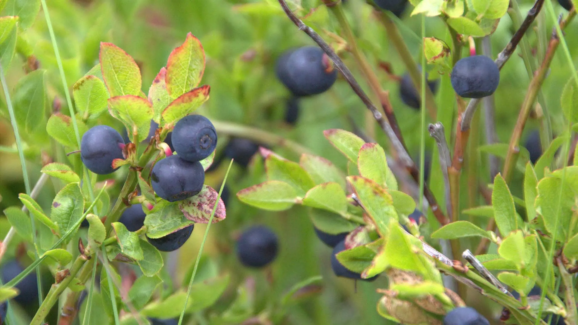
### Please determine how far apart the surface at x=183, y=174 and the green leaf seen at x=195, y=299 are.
Somewhere around 4.7 centimeters.

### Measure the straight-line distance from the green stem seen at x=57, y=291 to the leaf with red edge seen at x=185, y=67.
Roughly 4.3 centimeters.

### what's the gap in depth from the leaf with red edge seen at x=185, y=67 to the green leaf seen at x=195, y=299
Roughly 3.7 centimeters farther from the camera.

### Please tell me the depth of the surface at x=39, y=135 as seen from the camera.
16.9 centimeters from the camera.

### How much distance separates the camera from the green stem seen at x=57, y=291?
Approximately 14.2 centimeters.

